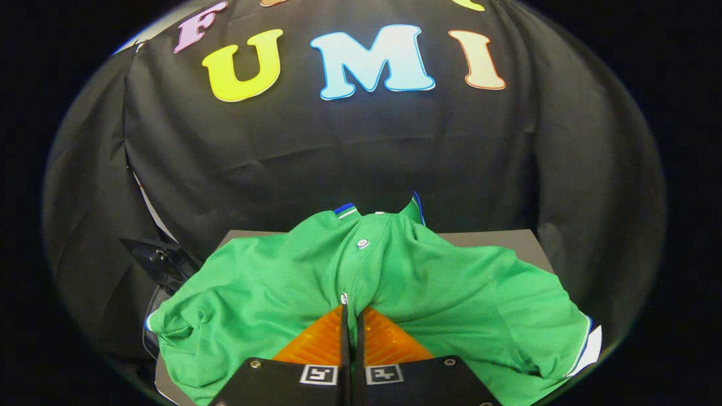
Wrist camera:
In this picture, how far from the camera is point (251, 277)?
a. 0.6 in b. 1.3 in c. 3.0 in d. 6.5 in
d. 6.5 in
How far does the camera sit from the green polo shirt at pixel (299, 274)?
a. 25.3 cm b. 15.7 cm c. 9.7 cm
b. 15.7 cm
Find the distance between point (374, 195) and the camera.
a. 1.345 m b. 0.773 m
b. 0.773 m
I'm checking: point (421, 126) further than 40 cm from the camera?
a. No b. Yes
b. Yes
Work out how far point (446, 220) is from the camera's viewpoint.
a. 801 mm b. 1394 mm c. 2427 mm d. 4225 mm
a. 801 mm
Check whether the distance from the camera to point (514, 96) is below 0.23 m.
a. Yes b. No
b. No
